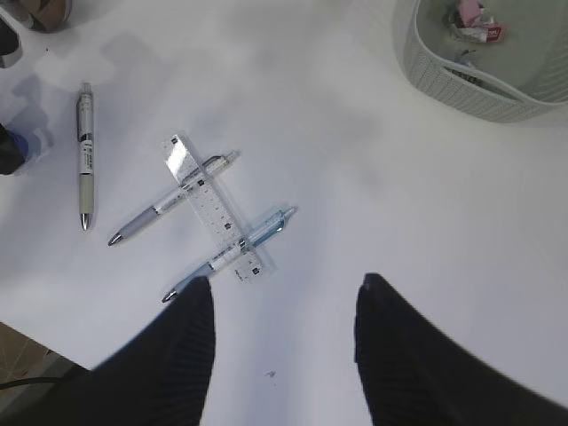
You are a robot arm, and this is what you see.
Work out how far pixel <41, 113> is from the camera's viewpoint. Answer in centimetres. Maybe 45 centimetres.
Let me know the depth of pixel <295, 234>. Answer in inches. Roughly 16 inches from the viewpoint.
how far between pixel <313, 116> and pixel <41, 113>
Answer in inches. Approximately 11 inches.
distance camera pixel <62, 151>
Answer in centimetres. I'd estimate 44 centimetres.
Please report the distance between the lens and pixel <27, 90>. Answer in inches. Around 18 inches.
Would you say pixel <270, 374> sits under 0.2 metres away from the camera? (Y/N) N
